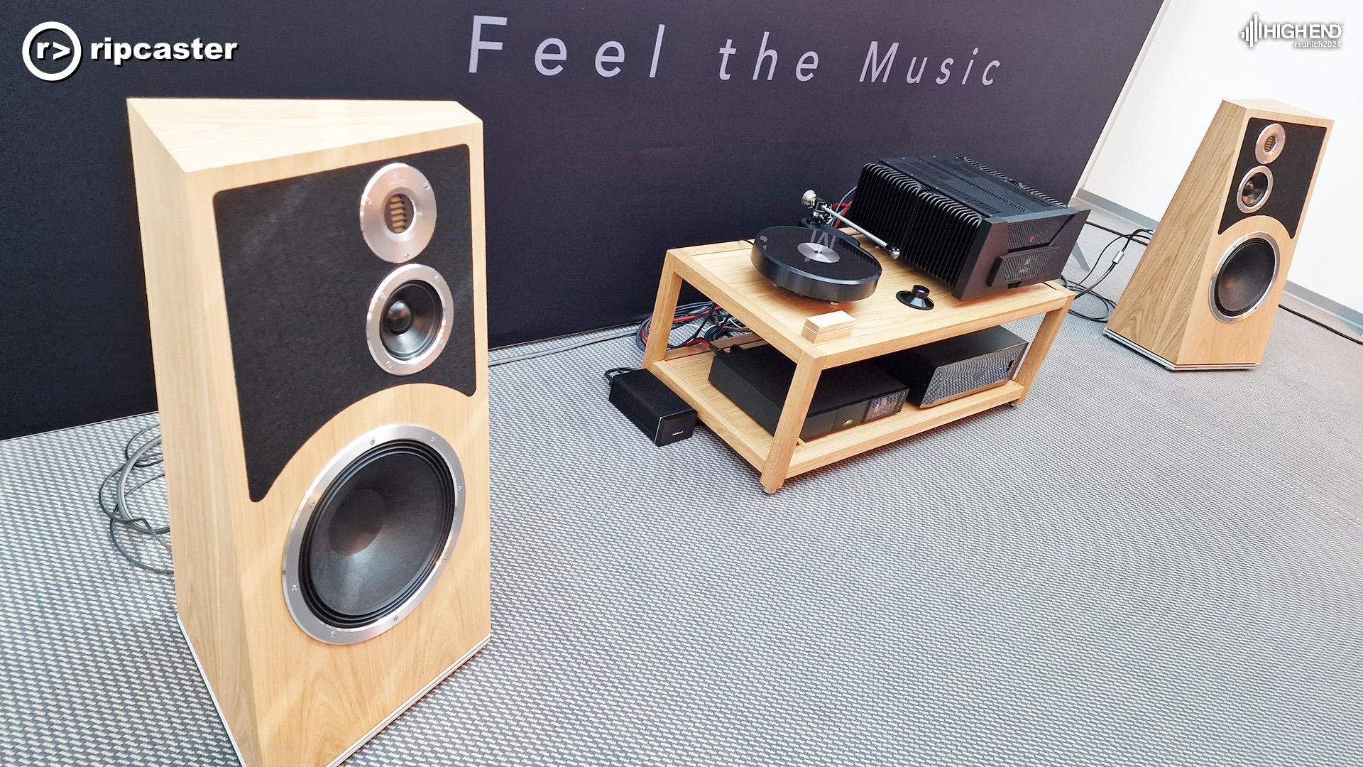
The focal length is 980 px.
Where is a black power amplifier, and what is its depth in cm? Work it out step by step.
Position in the image: (965, 223)
Edge pixels: (856, 190), (1069, 253)
Apparent size = √((1069 - 856)² + (253 - 190)²) = 222 px
Real size ≈ 49.1 cm
Depth = focal length · real size / apparent size = 980 · 49.1 / 222 = 216.7 cm
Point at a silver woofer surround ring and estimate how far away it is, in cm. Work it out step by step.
Position in the image: (314, 505)
Edge pixels: (311, 636), (426, 429)
Apparent size = √((426 - 311)² + (636 - 429)²) = 237 px
Real size ≈ 29.1 cm
Depth = focal length · real size / apparent size = 980 · 29.1 / 237 = 120.3 cm
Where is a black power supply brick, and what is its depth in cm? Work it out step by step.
Position in the image: (652, 405)
Edge pixels: (607, 371), (688, 435)
Apparent size = √((688 - 607)² + (435 - 371)²) = 103 px
Real size ≈ 22.0 cm
Depth = focal length · real size / apparent size = 980 · 22.0 / 103 = 209.3 cm
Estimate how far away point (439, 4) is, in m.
1.75
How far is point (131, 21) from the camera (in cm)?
148.5
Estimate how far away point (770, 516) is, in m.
1.93
